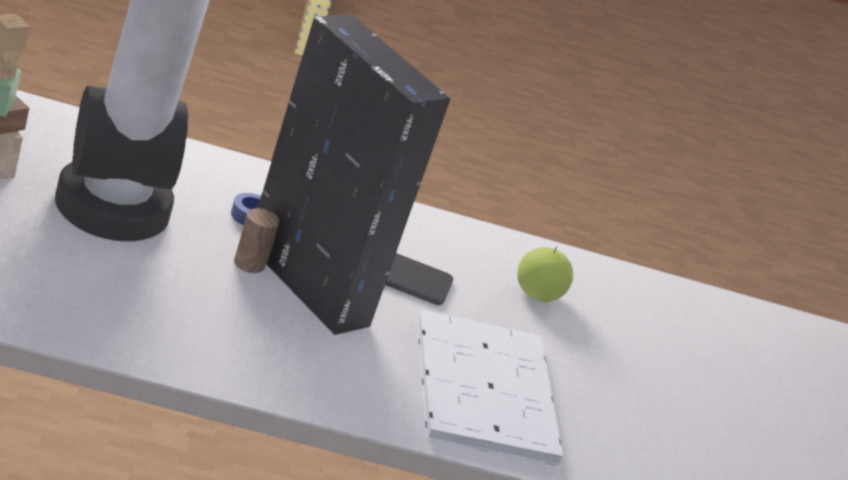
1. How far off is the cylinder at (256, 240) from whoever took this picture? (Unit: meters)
2.03 m
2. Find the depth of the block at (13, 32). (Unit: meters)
1.96 m
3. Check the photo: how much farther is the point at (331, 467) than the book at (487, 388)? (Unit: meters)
1.01 m
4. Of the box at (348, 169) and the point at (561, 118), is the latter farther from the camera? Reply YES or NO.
YES
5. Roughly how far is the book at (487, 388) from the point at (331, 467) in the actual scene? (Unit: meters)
1.06 m
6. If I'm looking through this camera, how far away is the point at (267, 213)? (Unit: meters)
2.05 m
